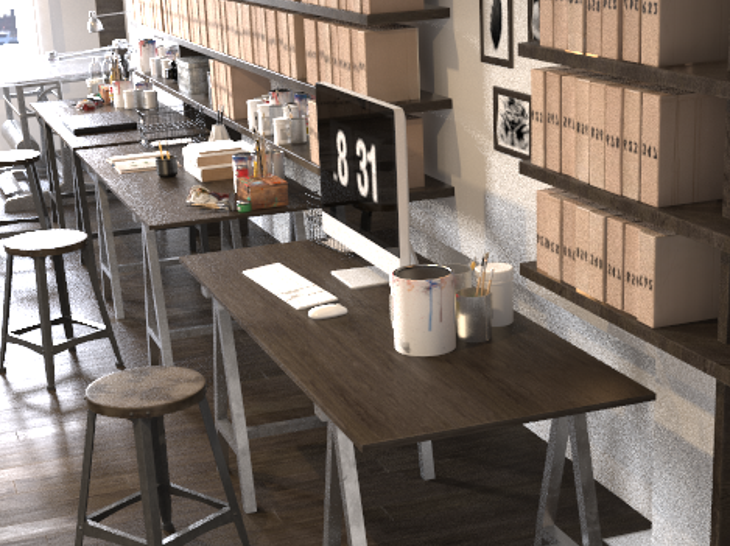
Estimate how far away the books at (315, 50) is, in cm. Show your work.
Opposite edges: (315, 19), (320, 82)
Physical size ≈ 21.6 cm
Size in the image = √((320 - 315)² + (82 - 19)²) = 63 px
Focal length ≈ 1380 px
Depth = focal length · physical size / size in the image = 1380 · 21.6 / 63 = 473.1 cm
